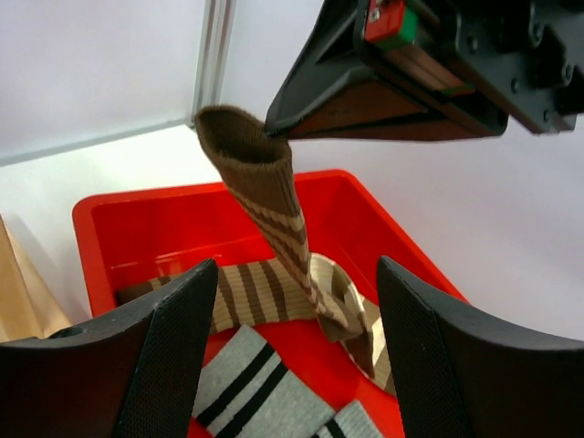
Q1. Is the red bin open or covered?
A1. Open

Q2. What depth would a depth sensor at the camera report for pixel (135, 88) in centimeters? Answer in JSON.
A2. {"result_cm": 48.6}

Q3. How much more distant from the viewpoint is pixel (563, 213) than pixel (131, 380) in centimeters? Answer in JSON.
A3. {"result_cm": 26.9}

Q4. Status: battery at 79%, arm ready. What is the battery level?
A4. The battery is at 79%.

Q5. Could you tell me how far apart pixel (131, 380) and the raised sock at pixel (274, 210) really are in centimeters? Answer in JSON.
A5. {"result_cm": 9.1}

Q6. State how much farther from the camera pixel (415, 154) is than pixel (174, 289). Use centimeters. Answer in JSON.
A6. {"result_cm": 30.4}

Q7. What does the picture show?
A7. A black gripper holds up a striped brown piece of fabric that looks like a sock over a red bin containing more striped fabric items.

